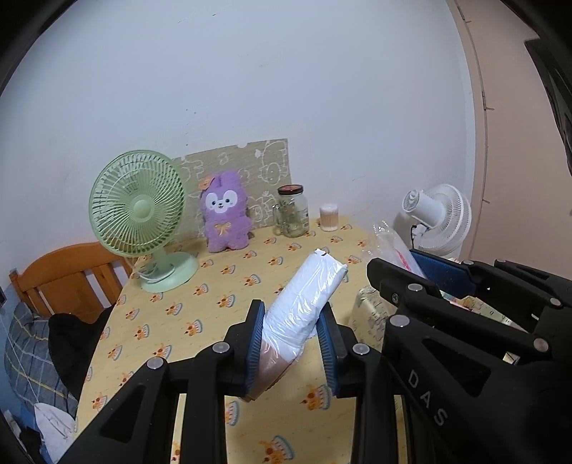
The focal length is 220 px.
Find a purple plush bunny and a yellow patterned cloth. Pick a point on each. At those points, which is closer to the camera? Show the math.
Purple plush bunny: pixel (223, 202), depth: about 57.5 cm
Yellow patterned cloth: pixel (296, 422), depth: about 20.4 cm
Comparison: 20.4 < 57.5
Closer: yellow patterned cloth
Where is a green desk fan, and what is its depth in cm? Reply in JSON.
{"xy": [138, 195], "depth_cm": 33.5}
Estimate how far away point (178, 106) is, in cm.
48.5
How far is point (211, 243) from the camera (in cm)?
59.7
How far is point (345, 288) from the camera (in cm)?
41.6
